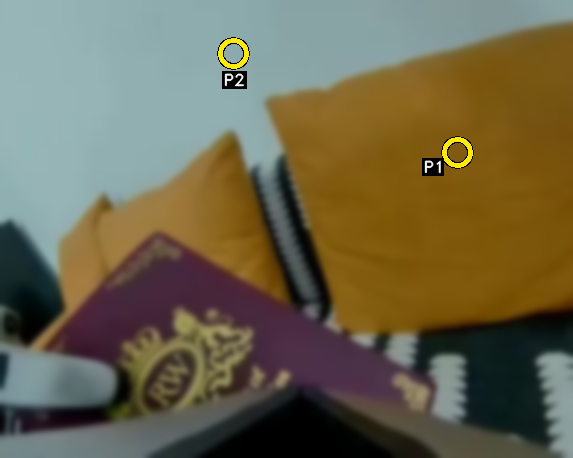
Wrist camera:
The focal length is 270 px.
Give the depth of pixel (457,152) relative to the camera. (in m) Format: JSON {"value_m": 0.250}
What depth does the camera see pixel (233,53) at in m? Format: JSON {"value_m": 0.482}
